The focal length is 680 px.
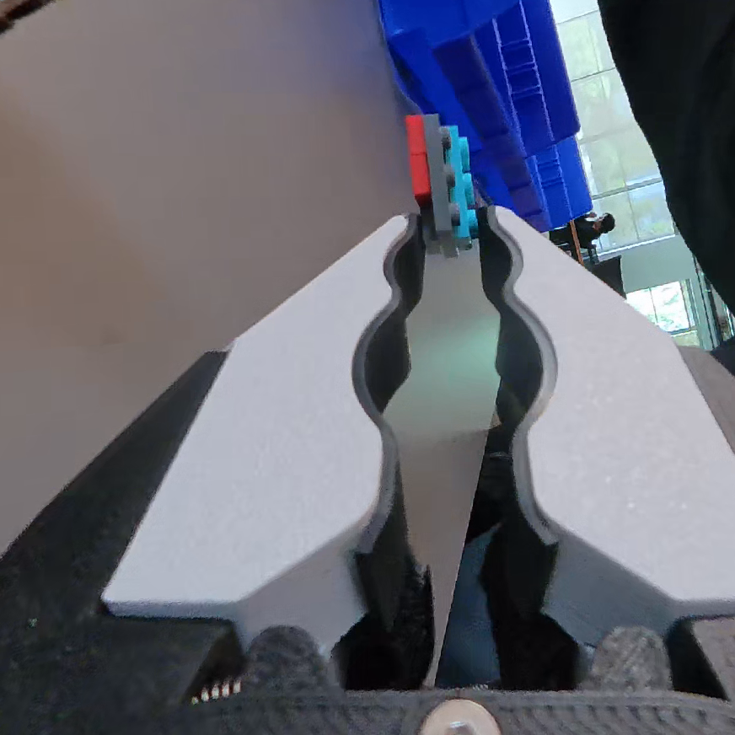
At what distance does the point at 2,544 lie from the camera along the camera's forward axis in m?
0.106

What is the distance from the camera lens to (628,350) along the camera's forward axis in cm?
9.1

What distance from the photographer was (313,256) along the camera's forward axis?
0.228m

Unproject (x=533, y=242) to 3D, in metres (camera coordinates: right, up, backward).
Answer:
(0.030, 0.023, -0.113)

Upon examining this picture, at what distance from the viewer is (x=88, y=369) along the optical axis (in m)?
0.127

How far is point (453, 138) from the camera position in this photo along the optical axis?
0.450 feet

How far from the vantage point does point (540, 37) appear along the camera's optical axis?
1.817 ft

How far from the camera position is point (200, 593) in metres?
0.070

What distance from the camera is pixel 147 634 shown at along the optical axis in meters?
0.068

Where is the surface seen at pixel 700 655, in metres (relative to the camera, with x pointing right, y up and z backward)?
(0.030, -0.025, -0.060)

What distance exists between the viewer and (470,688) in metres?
0.285
